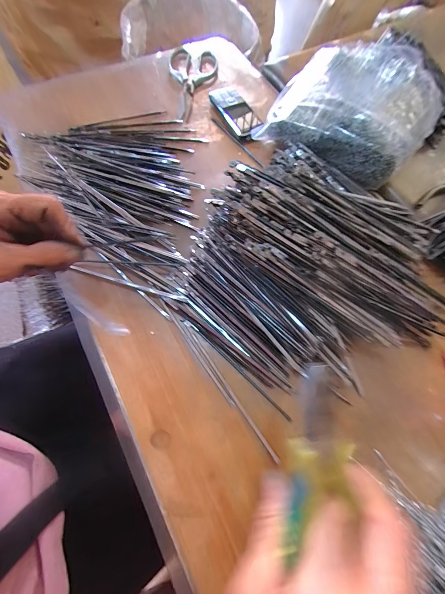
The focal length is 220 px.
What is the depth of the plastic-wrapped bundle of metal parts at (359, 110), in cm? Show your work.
Edge pixels: (416, 40), (324, 162)
True size ≈ 24.7 cm
Size in pixels = √((416 − 324)² + (162 − 40)²) = 153 px
Depth = focal length × true size ÷ size in pixels = 220 × 24.7 ÷ 153 = 35.5 cm
